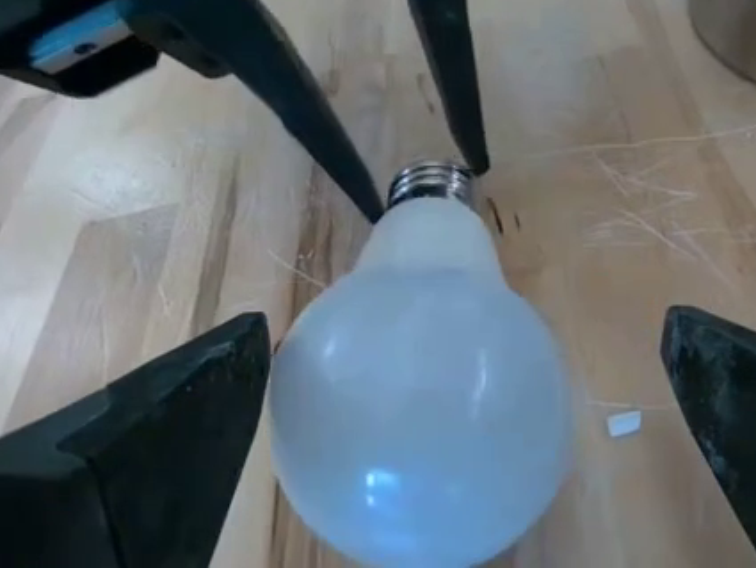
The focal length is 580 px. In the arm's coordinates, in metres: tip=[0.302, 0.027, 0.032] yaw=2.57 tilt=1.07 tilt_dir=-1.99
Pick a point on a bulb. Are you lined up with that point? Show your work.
Bulb: at (422, 392)
Spot straight below the gripper: (467, 346)
Error right in the picture ≈ -0.007 m
Error up in the picture ≈ -0.013 m
Picture right, in the arm's axes = (cos(yaw), sin(yaw)) = (cos(2.57), sin(2.57)) = (-0.841, 0.541)
Picture up, in the arm's axes = (-sin(yaw), cos(yaw)) = (-0.541, -0.841)
Move = error right × picture right + error up × picture up = -0.007 × (-0.841, 0.541) + (-0.013) × (-0.541, -0.841) = (0.013, 0.007) m
Target = tip + move = (0.302, 0.027) + (0.013, 0.007) = (0.315, 0.034) m
Length of the move = √(0.013² + 0.007²) = 0.015 m
Lined up (within 0.02 m)? 0.015 < 0.02, so yes
